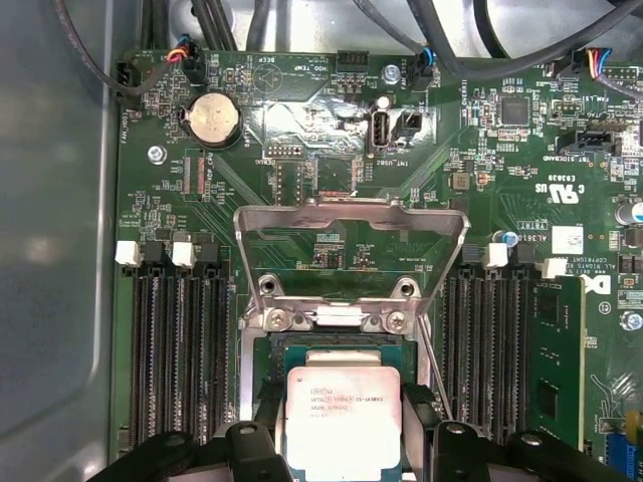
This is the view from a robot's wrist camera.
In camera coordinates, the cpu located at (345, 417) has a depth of 14.3 centimeters.
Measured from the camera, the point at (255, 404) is 15.8 centimeters away.
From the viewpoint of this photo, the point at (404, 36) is 12.9 centimeters away.
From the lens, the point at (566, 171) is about 16.4 centimeters away.
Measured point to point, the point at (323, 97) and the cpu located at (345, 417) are 12.5 centimeters apart.
